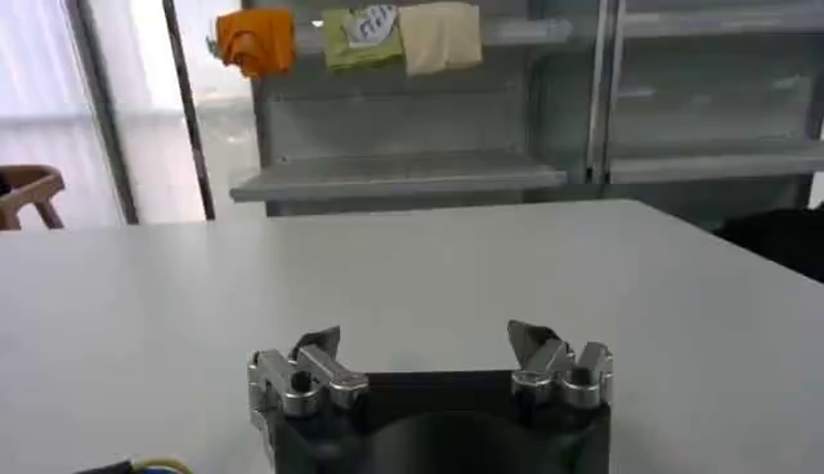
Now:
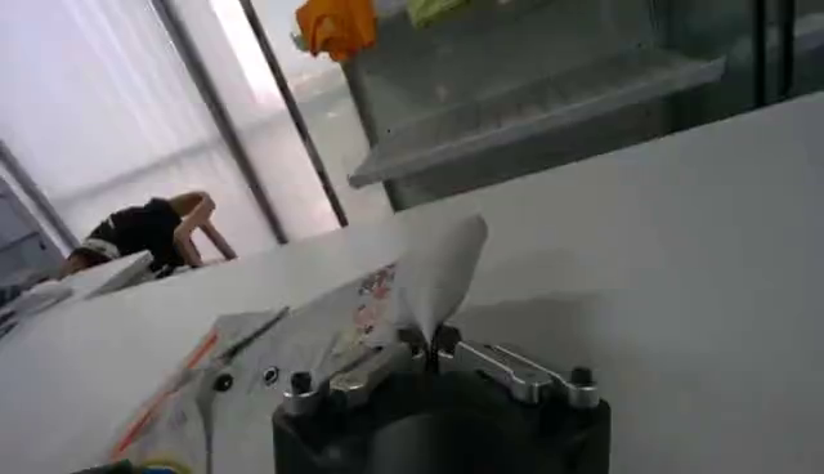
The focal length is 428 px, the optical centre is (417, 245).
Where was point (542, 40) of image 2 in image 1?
[438, 119]
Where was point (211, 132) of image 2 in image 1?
[82, 109]
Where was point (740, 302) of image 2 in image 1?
[512, 312]
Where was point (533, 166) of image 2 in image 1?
hidden
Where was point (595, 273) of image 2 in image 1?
[421, 284]
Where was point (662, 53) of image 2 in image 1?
[527, 157]
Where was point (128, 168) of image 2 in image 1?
out of view
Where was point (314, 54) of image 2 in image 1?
[226, 63]
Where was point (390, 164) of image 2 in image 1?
[278, 187]
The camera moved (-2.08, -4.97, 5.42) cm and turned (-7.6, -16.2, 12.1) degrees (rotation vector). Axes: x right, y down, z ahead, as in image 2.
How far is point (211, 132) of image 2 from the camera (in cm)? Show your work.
Match in image 1: (82, 109)
Lens distortion: small
With the camera's turn undone = (82, 109) rotated by (7.6, 16.2, -12.1) degrees = (214, 126)
Parallax in y = 126 - 132 = -6 px, too small to triangulate
Estimated depth: about 186.1 cm
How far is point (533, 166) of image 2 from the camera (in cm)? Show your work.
Match in image 1: hidden, so can't triangulate
Estimated depth: about 140.5 cm
